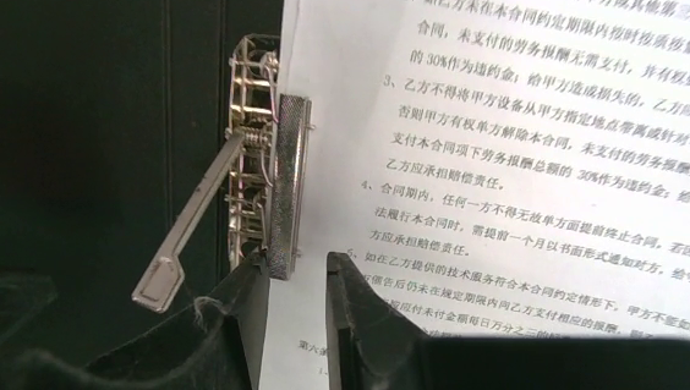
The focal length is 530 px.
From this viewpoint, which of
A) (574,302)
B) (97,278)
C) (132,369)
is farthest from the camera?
(97,278)

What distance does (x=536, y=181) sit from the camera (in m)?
0.18

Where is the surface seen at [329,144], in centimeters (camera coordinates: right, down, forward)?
(-0.5, -1.7, 18.0)

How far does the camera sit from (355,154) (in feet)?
0.59

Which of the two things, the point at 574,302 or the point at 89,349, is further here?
the point at 89,349

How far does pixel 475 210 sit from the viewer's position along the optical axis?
0.598 ft

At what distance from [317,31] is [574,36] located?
0.254 feet

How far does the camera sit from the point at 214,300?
0.10 metres

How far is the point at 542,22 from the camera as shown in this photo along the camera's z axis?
16.1 centimetres

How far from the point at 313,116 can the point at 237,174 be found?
0.03 m

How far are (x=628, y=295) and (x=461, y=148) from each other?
7.9 cm

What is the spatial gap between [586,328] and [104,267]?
0.19 meters

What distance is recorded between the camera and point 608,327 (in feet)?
0.63

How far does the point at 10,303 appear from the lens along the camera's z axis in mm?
153

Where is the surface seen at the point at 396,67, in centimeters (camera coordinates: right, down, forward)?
(1.6, -4.0, 16.9)

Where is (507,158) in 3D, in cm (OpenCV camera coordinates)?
(5.3, -1.2, 17.5)

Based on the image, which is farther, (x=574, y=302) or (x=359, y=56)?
(x=574, y=302)

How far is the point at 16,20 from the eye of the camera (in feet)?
0.60

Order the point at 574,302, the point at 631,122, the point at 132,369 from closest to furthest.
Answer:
the point at 132,369
the point at 631,122
the point at 574,302

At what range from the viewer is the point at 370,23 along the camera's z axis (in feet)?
0.54

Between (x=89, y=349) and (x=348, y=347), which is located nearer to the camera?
(x=348, y=347)

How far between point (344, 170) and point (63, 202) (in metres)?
0.11

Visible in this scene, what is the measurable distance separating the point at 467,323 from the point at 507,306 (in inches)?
0.61
